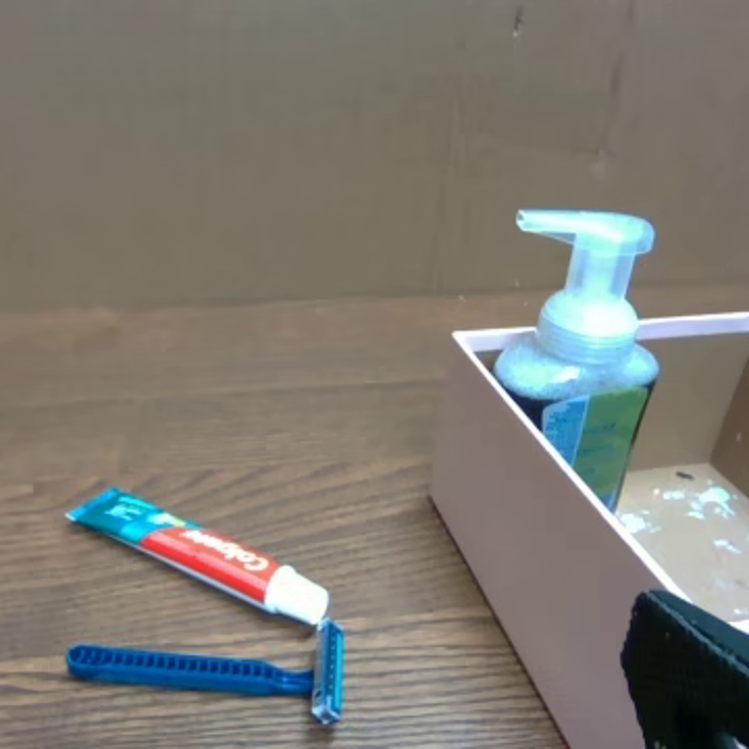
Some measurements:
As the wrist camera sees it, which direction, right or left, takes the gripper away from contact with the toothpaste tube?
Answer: Right
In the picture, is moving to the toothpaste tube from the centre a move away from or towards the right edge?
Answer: Away from
